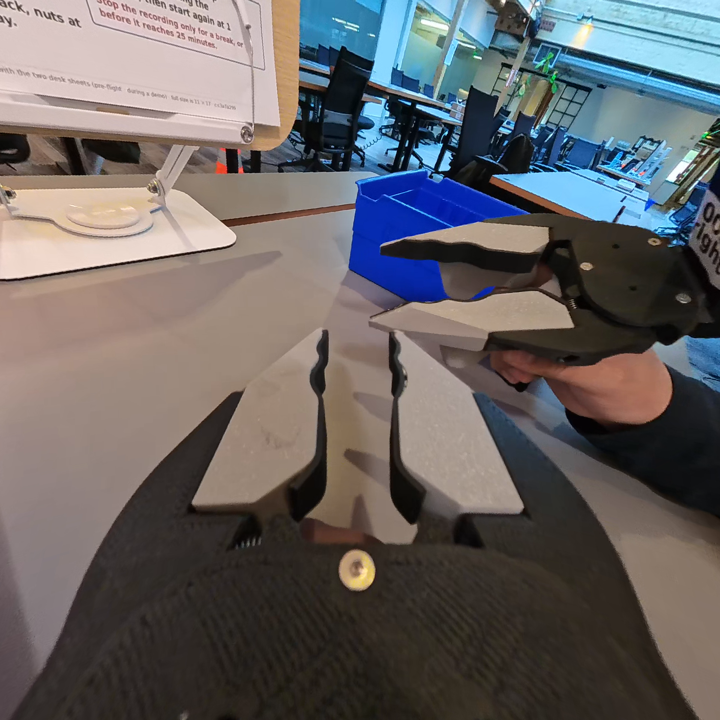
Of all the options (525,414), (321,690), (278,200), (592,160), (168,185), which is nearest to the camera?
(321,690)

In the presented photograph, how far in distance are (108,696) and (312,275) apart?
0.355 meters

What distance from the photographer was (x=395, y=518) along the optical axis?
0.612ft

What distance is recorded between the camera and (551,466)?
0.072 meters

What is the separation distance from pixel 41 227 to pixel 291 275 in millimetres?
237

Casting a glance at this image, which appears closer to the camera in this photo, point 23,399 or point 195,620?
point 195,620

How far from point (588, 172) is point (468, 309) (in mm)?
4500

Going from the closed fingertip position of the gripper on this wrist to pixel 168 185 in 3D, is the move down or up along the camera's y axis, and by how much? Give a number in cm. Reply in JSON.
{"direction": "up", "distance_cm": 19.0}

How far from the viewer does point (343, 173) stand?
2.332ft

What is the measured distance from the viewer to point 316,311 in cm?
31.4

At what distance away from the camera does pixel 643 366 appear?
7.30 inches

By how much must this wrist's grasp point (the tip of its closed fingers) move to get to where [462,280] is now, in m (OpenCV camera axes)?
(0.074, -0.042, 0.062)

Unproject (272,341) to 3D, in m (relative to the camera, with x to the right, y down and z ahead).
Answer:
(-0.077, -0.017, 0.267)

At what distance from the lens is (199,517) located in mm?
61

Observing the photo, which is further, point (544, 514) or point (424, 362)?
point (424, 362)

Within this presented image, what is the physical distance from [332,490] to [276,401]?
121 millimetres

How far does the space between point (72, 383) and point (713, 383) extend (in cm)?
326.0

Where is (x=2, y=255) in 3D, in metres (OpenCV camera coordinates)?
(-0.299, -0.087, 0.252)

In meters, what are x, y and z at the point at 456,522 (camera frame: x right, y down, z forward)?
(0.020, 0.034, 0.064)

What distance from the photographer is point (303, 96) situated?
2.841 meters

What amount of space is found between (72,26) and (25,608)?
0.312 meters

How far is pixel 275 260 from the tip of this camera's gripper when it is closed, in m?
0.257

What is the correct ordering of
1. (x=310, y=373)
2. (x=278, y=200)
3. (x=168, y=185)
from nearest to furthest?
1. (x=310, y=373)
2. (x=168, y=185)
3. (x=278, y=200)

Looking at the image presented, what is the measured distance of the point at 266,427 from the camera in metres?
0.082

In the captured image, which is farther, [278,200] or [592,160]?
[592,160]

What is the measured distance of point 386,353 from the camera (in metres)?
0.294

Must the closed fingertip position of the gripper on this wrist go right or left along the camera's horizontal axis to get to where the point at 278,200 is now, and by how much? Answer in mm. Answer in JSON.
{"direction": "left", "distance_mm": 135}
